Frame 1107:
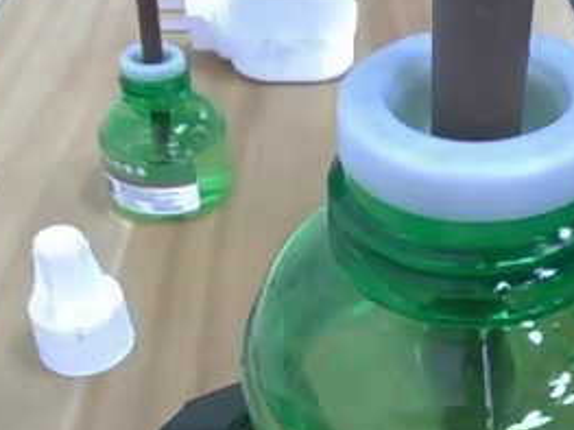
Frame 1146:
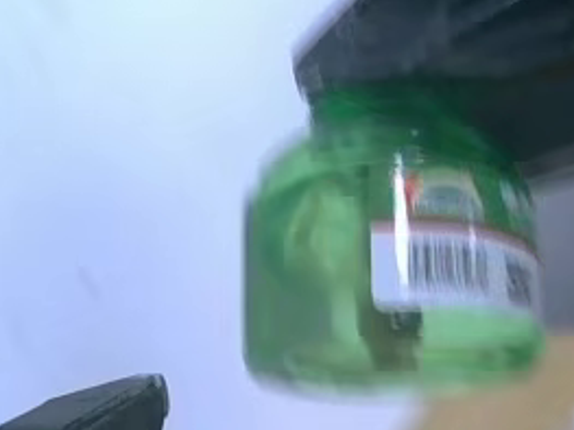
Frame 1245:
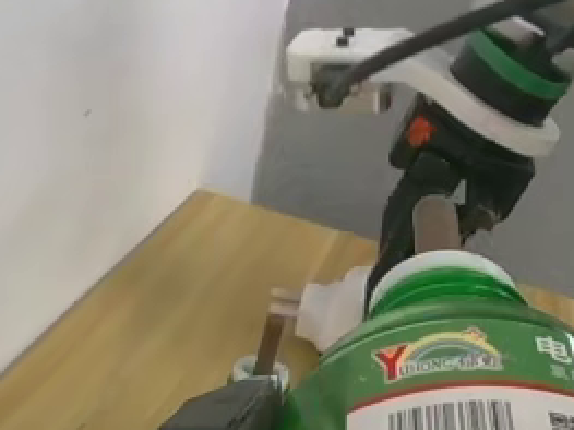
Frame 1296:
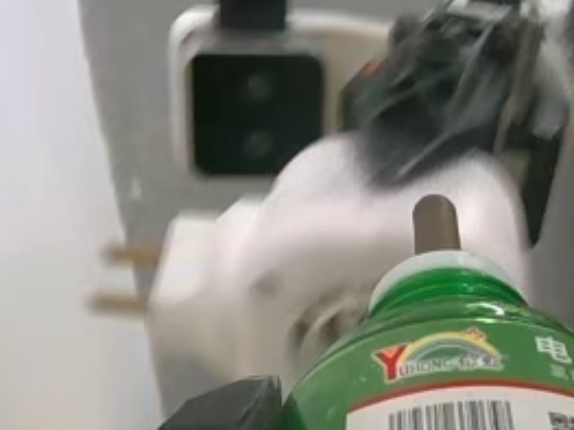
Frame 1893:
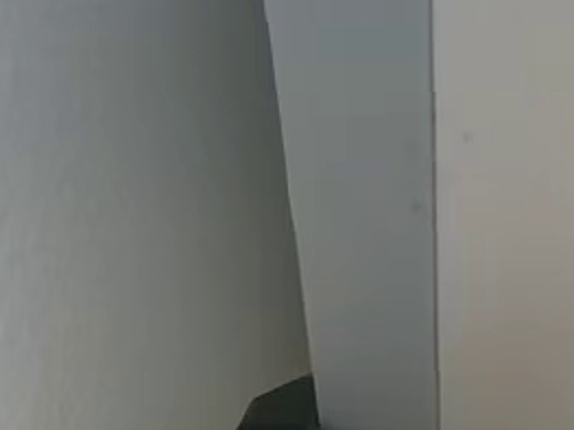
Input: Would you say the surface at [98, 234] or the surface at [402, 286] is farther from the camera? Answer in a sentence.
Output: Between the surface at [98, 234] and the surface at [402, 286], the greater distance from the camera belongs to the surface at [98, 234].
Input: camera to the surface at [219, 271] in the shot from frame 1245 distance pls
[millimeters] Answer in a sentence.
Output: The surface at [219, 271] in the shot from frame 1245 sits 514mm from the camera.
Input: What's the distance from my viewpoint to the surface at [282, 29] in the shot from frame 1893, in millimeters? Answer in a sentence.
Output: Relative to the camera, the surface at [282, 29] in the shot from frame 1893 sits at a depth of 65mm.
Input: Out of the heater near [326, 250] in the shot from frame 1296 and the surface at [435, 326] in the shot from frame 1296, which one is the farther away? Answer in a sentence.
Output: Between the heater near [326, 250] in the shot from frame 1296 and the surface at [435, 326] in the shot from frame 1296, the greater distance from the camera belongs to the heater near [326, 250] in the shot from frame 1296.
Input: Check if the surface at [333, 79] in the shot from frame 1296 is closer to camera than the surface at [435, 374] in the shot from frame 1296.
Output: no
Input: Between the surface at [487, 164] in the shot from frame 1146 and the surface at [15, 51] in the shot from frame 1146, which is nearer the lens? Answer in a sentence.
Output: Comparing how far the surface at [15, 51] in the shot from frame 1146 and the surface at [487, 164] in the shot from frame 1146 are from the camera, the nearer is the surface at [487, 164] in the shot from frame 1146.
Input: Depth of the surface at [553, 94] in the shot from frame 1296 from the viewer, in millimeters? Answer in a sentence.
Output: Looking through the camera, the surface at [553, 94] in the shot from frame 1296 is about 211mm away.
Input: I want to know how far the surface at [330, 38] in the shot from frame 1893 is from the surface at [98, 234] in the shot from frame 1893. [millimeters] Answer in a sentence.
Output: The distance of the surface at [330, 38] in the shot from frame 1893 from the surface at [98, 234] in the shot from frame 1893 is about 45mm.
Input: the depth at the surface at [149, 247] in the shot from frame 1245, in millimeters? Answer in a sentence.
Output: Relative to the camera, the surface at [149, 247] in the shot from frame 1245 sits at a depth of 531mm.
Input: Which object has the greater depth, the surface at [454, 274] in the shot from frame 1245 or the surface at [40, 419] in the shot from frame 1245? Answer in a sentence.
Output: Comparing the surface at [40, 419] in the shot from frame 1245 and the surface at [454, 274] in the shot from frame 1245, the more distant object is the surface at [40, 419] in the shot from frame 1245.
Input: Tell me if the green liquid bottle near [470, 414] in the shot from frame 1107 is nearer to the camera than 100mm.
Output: yes
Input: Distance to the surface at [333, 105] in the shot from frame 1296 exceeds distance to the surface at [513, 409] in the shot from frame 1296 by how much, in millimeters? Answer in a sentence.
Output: The depth of the surface at [333, 105] in the shot from frame 1296 exceeds that of the surface at [513, 409] in the shot from frame 1296 by 175mm.
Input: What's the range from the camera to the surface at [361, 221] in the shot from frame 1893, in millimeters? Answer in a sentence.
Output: The surface at [361, 221] in the shot from frame 1893 is at a depth of 66mm.
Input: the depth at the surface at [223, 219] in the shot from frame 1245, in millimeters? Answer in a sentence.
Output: The depth of the surface at [223, 219] in the shot from frame 1245 is 587mm.
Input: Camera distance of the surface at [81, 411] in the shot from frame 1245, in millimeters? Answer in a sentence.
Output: The z-distance from the camera to the surface at [81, 411] in the shot from frame 1245 is 372mm.
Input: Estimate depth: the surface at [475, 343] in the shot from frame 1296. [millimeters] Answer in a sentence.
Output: The image puts the surface at [475, 343] in the shot from frame 1296 at a depth of 81mm.
